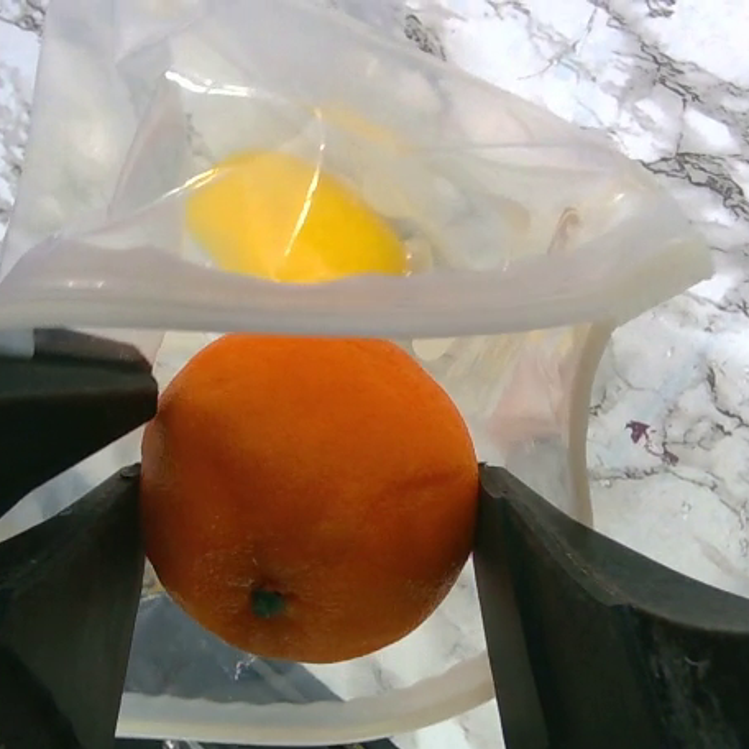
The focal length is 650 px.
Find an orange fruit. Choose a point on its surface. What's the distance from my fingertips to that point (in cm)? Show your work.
Where the fingertips would meet: at (323, 483), depth ≈ 14.9 cm
Orange fruit: at (307, 491), depth ≈ 11.5 cm
Ahead = object depth − fingertip depth = 11.5 − 14.9 = -3.4 cm
Right of the fingertips ≈ -0.1 cm
Down from the fingertips ≈ -0.3 cm
Total distance = √(ahead² + right² + down²) = √((-3.4)² + (-0.1)² + (-0.3)²) = 3.4 cm
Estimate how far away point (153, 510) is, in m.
0.124
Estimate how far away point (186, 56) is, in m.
0.315
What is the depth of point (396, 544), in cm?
11.9
